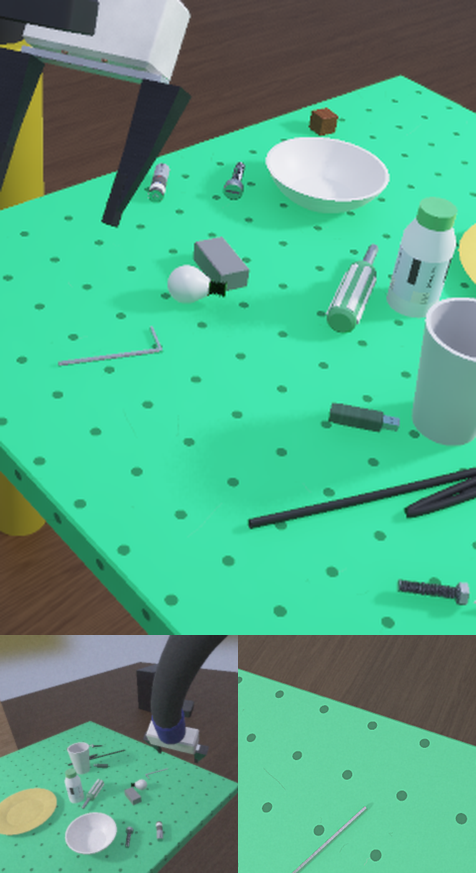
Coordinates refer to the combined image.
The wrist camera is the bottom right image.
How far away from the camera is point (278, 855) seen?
235mm

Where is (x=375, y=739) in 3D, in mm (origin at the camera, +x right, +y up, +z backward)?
(15, 12, -255)

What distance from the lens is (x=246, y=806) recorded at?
257mm

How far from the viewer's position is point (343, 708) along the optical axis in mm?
274

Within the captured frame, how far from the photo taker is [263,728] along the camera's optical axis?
0.929 feet

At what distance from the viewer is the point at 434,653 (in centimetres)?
129.2

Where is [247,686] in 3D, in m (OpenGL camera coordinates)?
(-0.097, 0.061, -0.307)

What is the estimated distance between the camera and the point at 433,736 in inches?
9.65

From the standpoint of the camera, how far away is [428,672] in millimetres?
1260

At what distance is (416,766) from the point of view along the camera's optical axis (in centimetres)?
23.8
